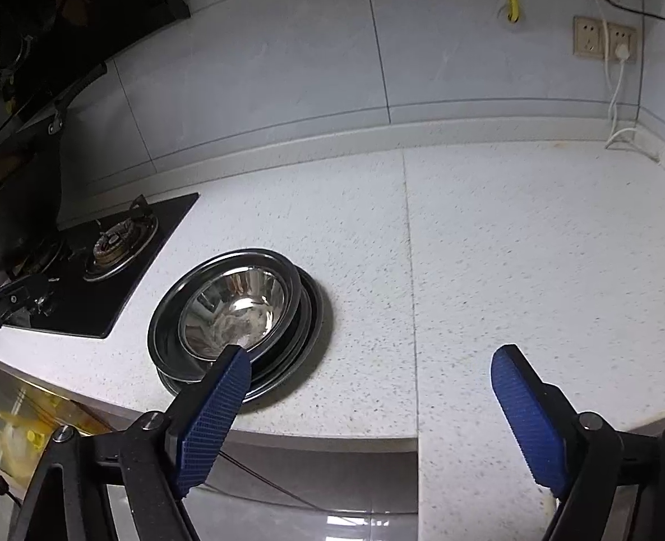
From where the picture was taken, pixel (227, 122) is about 66.2 centimeters away.
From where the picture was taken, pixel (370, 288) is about 39.0 centimeters away.
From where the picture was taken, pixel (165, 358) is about 31.2 centimeters away.
